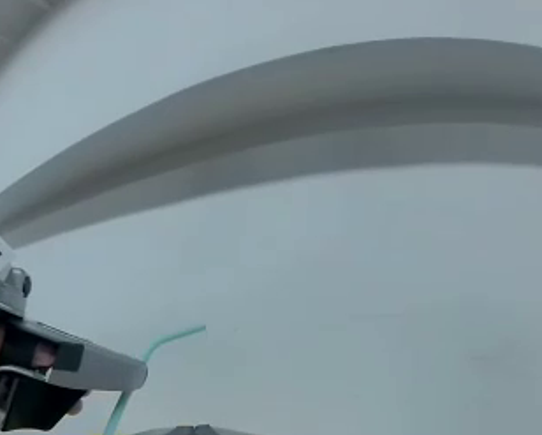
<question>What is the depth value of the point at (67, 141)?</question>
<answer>The photo places the point at (67, 141) at a depth of 574mm.</answer>
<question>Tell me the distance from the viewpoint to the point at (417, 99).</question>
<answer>The camera sees the point at (417, 99) at a depth of 538mm.</answer>
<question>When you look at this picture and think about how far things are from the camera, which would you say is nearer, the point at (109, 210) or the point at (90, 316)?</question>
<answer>Of the point at (109, 210) and the point at (90, 316), the camera is closer to the point at (90, 316).</answer>
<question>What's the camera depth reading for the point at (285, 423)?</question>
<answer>The point at (285, 423) lies at roughly 378mm from the camera.</answer>
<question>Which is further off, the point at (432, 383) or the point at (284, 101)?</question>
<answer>Measured from the camera, the farther of the point at (432, 383) and the point at (284, 101) is the point at (284, 101).</answer>
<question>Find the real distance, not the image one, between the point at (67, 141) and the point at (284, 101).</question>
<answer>The real-world distance between the point at (67, 141) and the point at (284, 101) is approximately 533mm.</answer>
